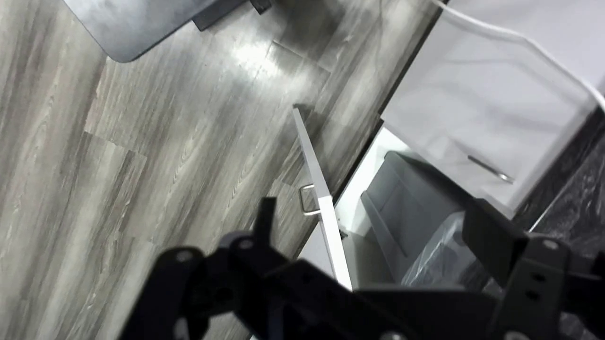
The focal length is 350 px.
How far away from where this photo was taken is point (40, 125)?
1.19 m

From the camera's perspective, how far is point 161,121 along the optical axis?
122.8 centimetres

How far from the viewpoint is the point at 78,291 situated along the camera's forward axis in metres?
1.41

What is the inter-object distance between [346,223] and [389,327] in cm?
135.5

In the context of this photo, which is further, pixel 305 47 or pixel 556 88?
pixel 305 47

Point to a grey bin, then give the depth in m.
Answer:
[407, 199], 0.991 m

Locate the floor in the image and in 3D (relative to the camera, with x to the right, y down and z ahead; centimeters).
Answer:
[179, 156], at (-46.2, -5.5, 127.7)

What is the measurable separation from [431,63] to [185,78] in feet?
2.62

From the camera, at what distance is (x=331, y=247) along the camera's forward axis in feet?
1.76

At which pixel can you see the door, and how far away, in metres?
(331,231), 0.529 metres

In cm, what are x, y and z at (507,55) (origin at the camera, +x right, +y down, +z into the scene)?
(40.7, -23.4, 69.9)

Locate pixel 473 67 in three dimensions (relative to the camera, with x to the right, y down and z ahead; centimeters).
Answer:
(38.8, -23.8, 80.0)

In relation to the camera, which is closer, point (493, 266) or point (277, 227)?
point (493, 266)

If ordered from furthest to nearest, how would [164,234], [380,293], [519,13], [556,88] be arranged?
[164,234] → [519,13] → [556,88] → [380,293]

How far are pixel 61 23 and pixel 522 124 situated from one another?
4.277 ft

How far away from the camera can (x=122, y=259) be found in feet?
4.54

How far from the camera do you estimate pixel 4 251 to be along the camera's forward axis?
131.7 centimetres

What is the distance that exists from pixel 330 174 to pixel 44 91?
102.9cm

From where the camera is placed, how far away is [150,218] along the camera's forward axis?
1.34m

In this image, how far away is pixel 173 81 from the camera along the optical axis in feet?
3.90
